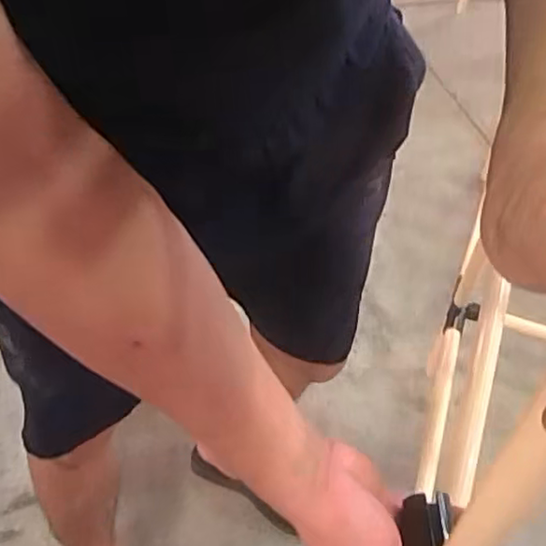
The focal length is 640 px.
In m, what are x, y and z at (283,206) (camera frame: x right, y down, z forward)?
(0.009, -0.053, 0.554)

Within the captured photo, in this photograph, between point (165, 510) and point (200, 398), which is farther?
point (165, 510)

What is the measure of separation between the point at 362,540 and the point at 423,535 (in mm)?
69

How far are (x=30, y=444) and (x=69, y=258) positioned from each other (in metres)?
0.422

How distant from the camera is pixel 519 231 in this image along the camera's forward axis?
220 millimetres

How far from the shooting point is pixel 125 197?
1.123 feet

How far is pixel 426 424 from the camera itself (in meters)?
1.241

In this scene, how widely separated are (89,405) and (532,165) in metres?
0.508

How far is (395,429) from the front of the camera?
124.0cm

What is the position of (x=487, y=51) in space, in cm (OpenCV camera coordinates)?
(68.9, -69.3, 217.6)

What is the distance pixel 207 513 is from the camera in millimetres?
1134

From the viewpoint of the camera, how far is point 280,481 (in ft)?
1.226

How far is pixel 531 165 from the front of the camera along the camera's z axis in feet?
0.799

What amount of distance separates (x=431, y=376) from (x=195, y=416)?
104.0 cm

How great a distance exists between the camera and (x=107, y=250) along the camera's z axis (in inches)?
12.86

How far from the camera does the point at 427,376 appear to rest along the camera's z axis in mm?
1314

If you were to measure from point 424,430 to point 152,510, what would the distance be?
543mm

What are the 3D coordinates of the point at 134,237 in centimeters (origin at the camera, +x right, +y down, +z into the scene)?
(-7.2, -1.6, 33.8)

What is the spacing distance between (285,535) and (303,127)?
83.3cm
